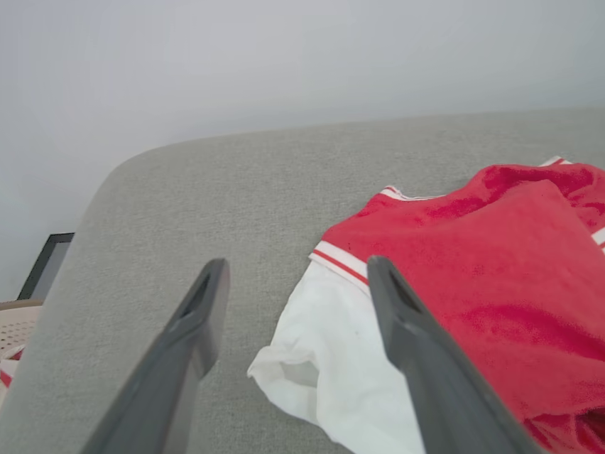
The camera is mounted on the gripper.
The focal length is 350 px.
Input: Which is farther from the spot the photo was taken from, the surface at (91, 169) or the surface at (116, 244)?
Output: The surface at (91, 169).
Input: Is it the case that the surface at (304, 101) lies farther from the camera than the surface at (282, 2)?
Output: Yep.
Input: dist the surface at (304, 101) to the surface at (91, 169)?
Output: 418 millimetres.
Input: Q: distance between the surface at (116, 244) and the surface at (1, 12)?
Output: 368 millimetres.
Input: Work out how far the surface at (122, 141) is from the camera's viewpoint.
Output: 585 millimetres.
